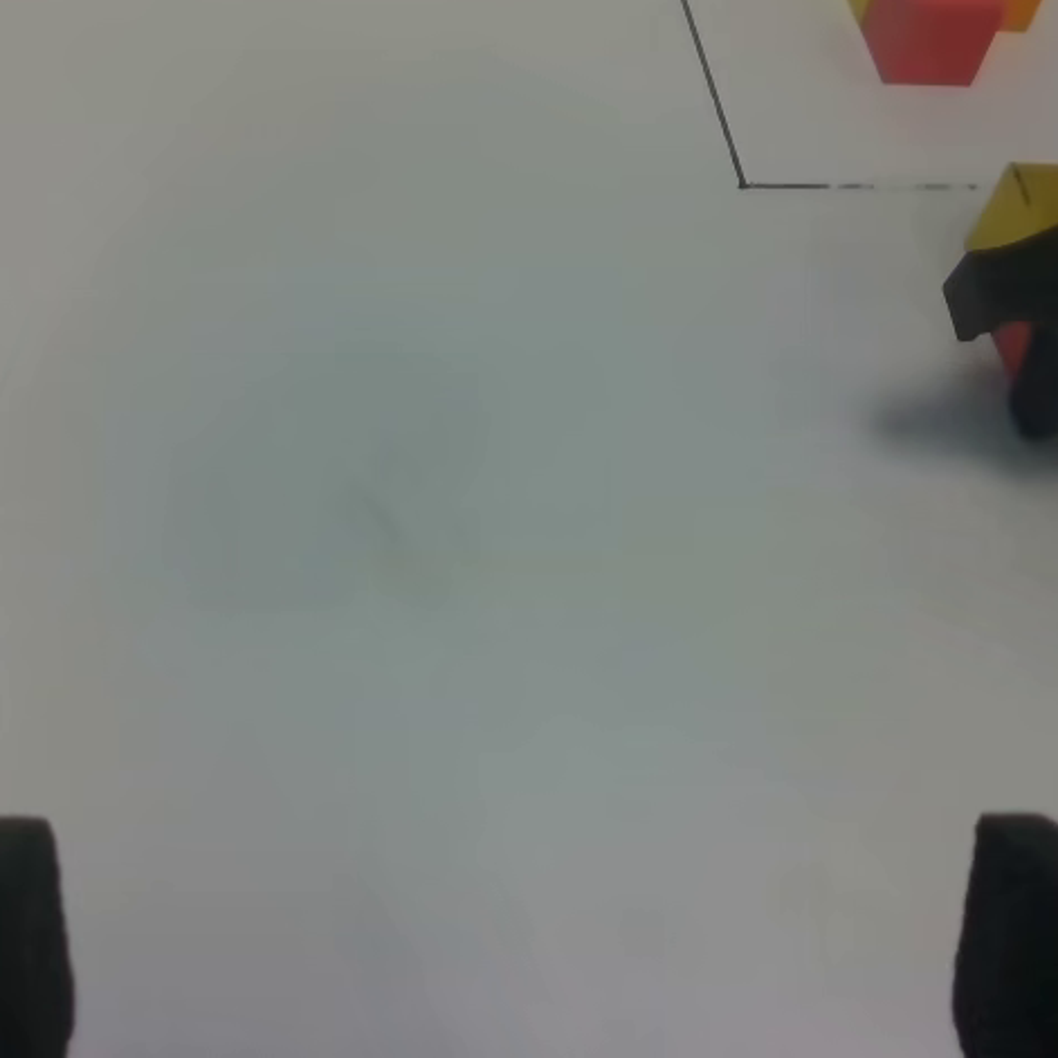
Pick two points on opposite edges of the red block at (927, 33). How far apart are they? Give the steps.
Real size ≈ 5.2 cm
Edges: (865, 33), (996, 33)
Apparent size = 996 - 865 = 131 px
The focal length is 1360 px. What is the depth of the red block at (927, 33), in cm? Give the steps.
Depth = focal length × real size / apparent size = 1360 × 5.2 / 131 = 54.0 cm
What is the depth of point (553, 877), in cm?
36.1
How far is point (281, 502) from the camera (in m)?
0.419
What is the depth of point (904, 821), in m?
0.381
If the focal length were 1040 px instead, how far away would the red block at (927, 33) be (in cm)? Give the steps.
Depth = focal length × real size / apparent size = 1040 × 5.2 / 131 = 41.3 cm
